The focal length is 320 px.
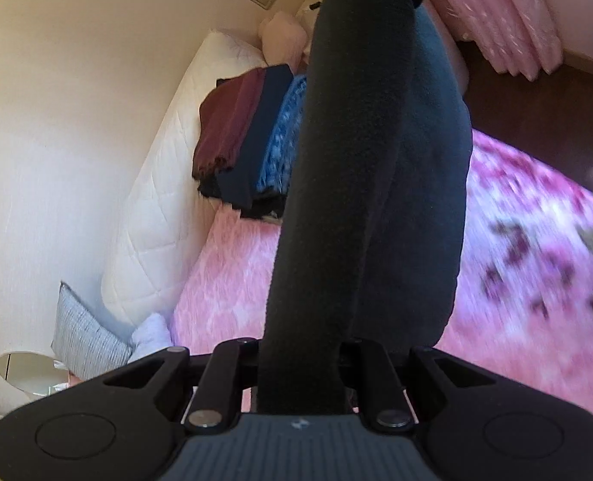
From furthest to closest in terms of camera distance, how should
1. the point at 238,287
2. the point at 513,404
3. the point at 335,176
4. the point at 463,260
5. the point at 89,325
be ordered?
the point at 89,325 > the point at 238,287 > the point at 463,260 > the point at 335,176 > the point at 513,404

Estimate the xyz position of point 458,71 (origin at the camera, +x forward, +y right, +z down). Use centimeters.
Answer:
(93.1, 57.9, -61.6)

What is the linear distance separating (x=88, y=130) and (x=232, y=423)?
3.846 feet

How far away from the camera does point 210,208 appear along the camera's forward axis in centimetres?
100.9

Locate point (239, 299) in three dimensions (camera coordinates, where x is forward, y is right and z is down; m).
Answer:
(0.816, -0.147, 0.152)

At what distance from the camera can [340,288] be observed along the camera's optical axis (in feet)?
0.288

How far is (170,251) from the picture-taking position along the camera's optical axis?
1027 mm

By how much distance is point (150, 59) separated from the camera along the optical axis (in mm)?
878

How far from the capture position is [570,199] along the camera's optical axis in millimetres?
298

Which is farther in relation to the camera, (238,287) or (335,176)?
(238,287)

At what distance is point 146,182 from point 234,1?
709 millimetres

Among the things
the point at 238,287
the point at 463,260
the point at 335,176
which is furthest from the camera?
the point at 238,287

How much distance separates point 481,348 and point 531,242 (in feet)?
0.509

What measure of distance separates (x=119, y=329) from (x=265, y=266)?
0.749m

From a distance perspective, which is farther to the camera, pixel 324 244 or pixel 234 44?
pixel 234 44

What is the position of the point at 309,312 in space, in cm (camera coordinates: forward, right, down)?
(8.9, 0.4, 2.0)

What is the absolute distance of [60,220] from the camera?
978 mm

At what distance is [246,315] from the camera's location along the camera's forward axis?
78.4cm

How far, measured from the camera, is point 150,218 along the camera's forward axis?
38.37 inches

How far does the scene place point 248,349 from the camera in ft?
0.331

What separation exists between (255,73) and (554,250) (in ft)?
2.196

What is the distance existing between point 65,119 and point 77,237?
1.498ft

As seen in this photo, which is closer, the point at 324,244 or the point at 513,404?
the point at 513,404
